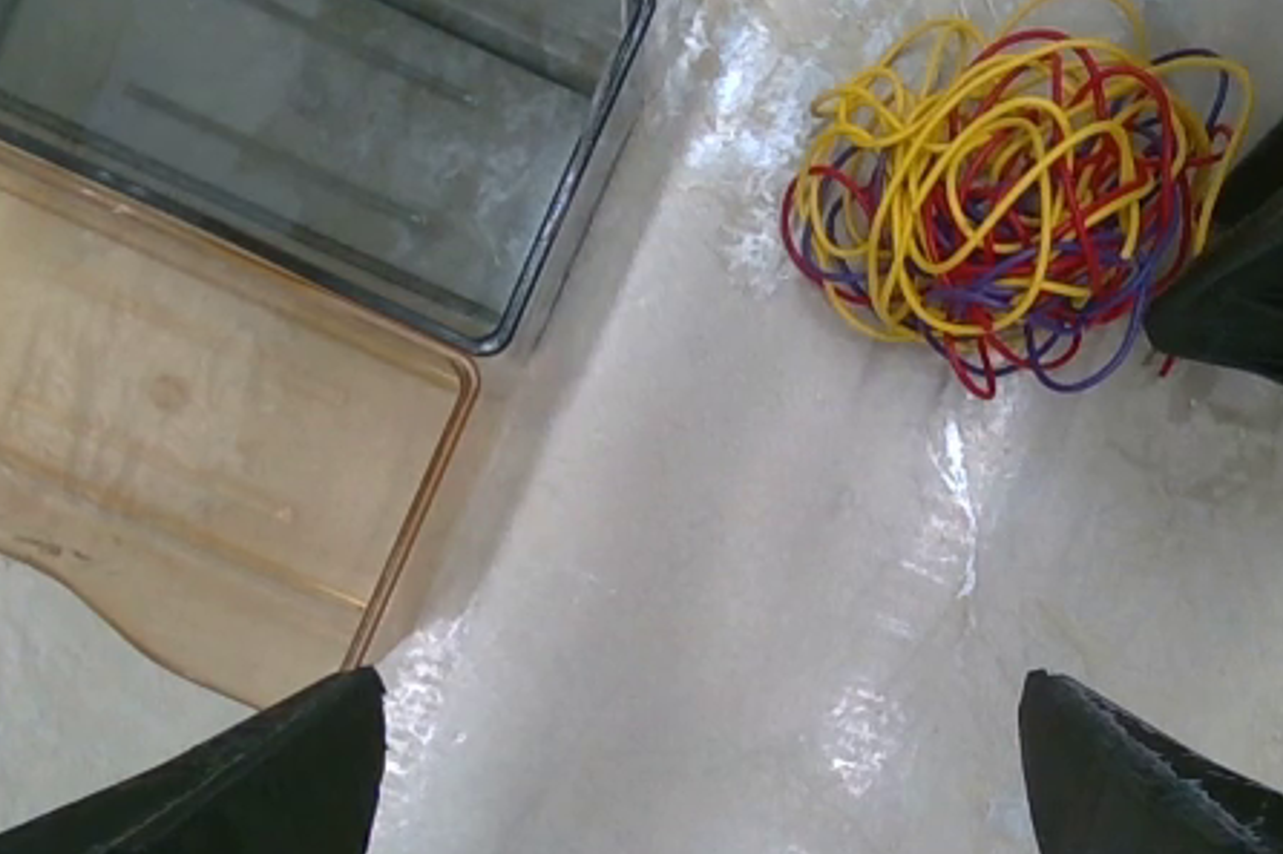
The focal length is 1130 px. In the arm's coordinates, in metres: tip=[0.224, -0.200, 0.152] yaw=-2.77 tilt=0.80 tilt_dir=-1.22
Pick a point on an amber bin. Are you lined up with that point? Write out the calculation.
Amber bin: at (73, 386)
Where the gripper would land if lowered straight down: (708, 586)
Gap right in the image ≈ -0.157 m
Gap up in the image ≈ 0.049 m
Image right, in the arm's axes = (cos(yaw), sin(yaw)) = (cos(-2.77), sin(-2.77)) = (-0.932, -0.363)
Image up, in the arm's axes = (-sin(yaw), cos(yaw)) = (0.363, -0.932)
Move = gap right × image right + gap up × image up = -0.157 × (-0.932, -0.363) + 0.049 × (0.363, -0.932) = (0.164, 0.011) m
New position = tip + move = (0.224, -0.200) + (0.164, 0.011) = (0.388, -0.189) m
Distance to move = √(0.164² + 0.011²) = 0.164 m
Lined up (within 0.02 m)? 0.164 ≥ 0.02, so no
